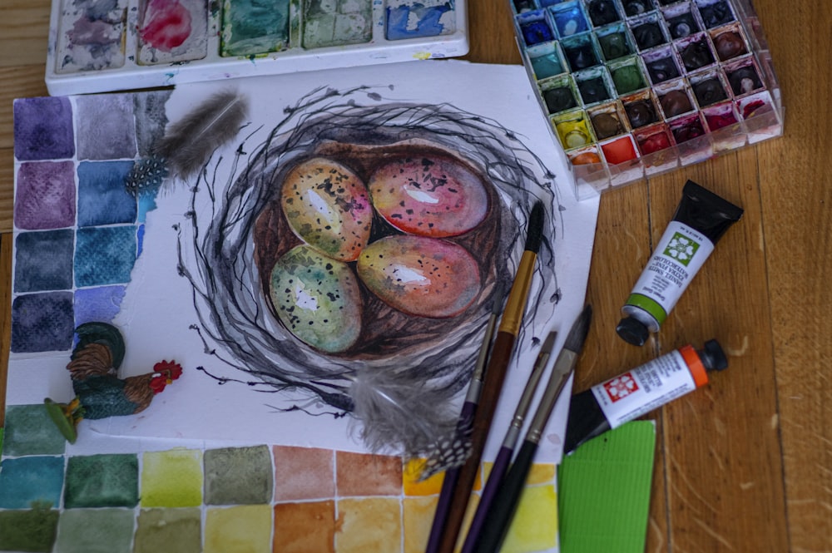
Is the small feather at pixel (x=398, y=412) more than 1.5 centimetres in width?
Yes
Does a 2.4 centimetres opening suffice to grasp the rooster figurine at pixel (x=105, y=381) across its width?
No
Roughly how long would you say the paint tube at pixel (x=676, y=260) is, in centimeters?
7.0 centimetres
